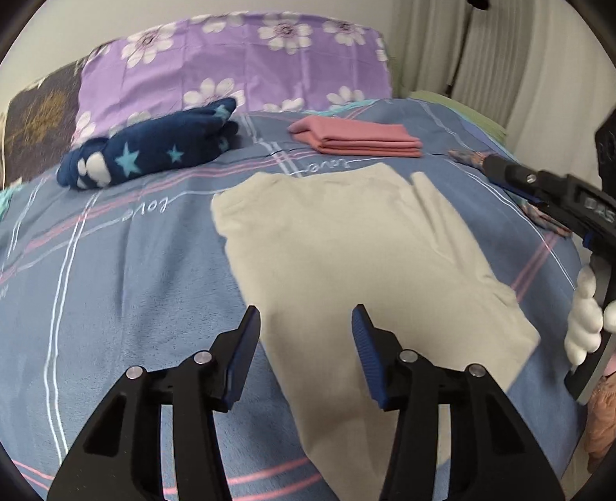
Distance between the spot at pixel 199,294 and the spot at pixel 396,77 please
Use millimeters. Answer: A string stretched from the spot at pixel 199,294 to the spot at pixel 396,77 would measure 1441 millimeters.
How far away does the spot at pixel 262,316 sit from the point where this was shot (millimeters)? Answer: From the viewpoint of this photo, the spot at pixel 262,316 is 150 millimeters away.
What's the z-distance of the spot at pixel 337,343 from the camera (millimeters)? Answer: The estimated depth of the spot at pixel 337,343 from the camera is 139 millimeters.
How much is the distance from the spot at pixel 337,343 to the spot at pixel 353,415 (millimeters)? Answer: The distance from the spot at pixel 337,343 to the spot at pixel 353,415 is 46 millimeters.
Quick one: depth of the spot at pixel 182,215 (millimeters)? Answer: In camera coordinates, the spot at pixel 182,215 has a depth of 228 millimeters.
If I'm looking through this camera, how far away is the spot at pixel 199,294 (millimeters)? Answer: The spot at pixel 199,294 sits 168 millimeters from the camera.
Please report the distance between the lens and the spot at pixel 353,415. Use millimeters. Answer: The range from the camera to the spot at pixel 353,415 is 110 millimeters.
